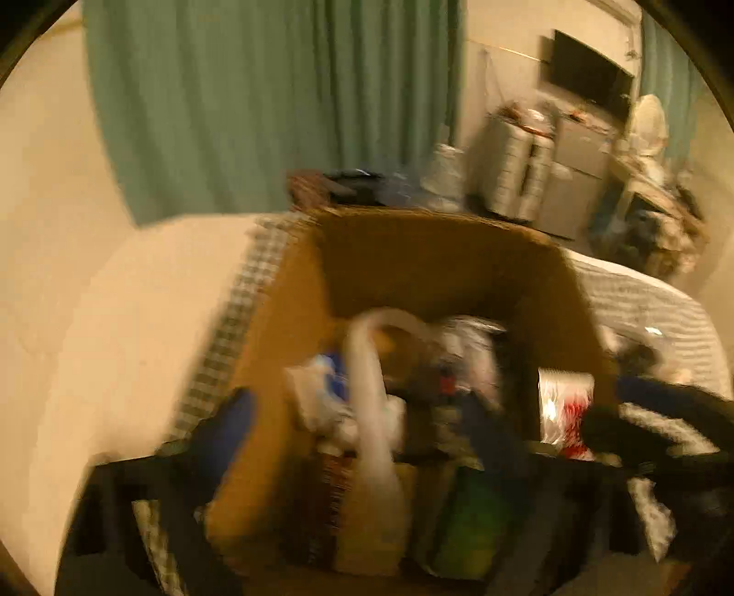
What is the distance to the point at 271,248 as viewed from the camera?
402 mm

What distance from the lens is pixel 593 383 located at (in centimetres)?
13.0

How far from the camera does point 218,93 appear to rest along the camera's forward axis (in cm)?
59.2

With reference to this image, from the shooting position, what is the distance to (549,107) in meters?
1.04

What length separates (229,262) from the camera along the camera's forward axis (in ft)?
1.28

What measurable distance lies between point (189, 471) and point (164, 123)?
78.9cm

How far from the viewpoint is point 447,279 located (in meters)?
0.25

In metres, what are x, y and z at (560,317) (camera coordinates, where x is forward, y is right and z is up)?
(0.181, 0.162, -0.003)

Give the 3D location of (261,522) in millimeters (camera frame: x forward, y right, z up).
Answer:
(132, -58, -128)

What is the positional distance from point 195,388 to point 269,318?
181 millimetres

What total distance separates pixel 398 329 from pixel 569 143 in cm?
163.0

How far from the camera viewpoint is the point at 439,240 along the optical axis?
0.22 m

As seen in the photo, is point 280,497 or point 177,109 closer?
point 280,497

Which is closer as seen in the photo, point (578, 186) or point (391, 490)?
point (391, 490)

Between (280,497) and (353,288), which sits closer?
(280,497)

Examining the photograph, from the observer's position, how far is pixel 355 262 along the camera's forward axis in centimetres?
24.7

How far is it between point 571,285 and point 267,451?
244 mm

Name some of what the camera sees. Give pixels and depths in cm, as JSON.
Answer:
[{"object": "white tube", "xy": [372, 413], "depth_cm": 20.9}]
